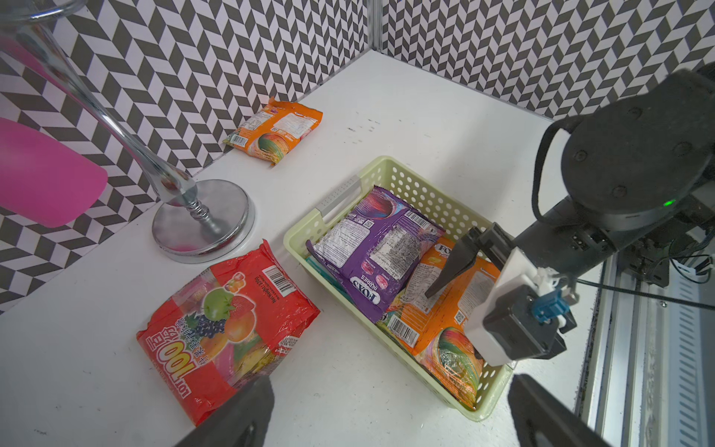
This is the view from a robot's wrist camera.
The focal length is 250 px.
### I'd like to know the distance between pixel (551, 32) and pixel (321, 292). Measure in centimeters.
Roughly 71.0 cm.

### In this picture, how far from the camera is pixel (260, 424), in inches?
Maybe 3.3 in.

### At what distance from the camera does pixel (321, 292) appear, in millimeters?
Close to 373 mm.

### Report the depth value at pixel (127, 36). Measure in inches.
Close to 13.8 in.

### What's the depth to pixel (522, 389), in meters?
It's 0.083 m away.

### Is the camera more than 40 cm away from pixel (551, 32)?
yes

